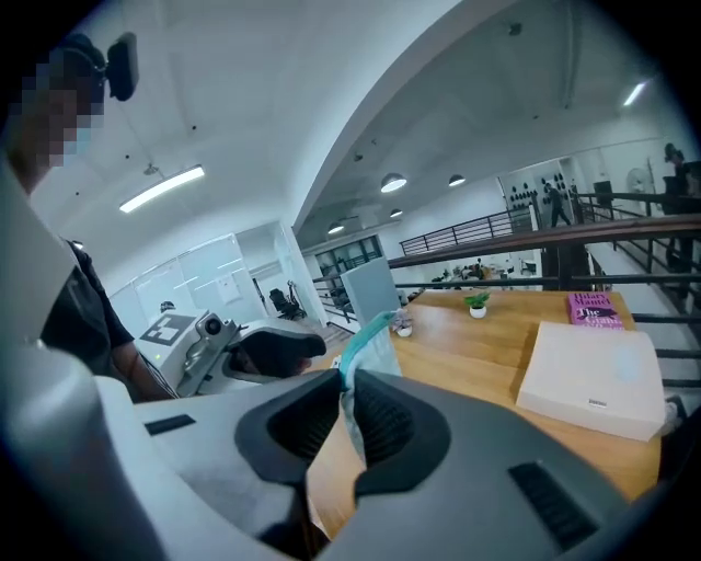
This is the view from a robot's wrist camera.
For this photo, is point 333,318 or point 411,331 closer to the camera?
point 411,331
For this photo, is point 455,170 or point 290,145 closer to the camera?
point 290,145
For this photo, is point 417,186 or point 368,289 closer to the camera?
point 368,289
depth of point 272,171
about 2.68 meters
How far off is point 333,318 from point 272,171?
about 3.21 meters
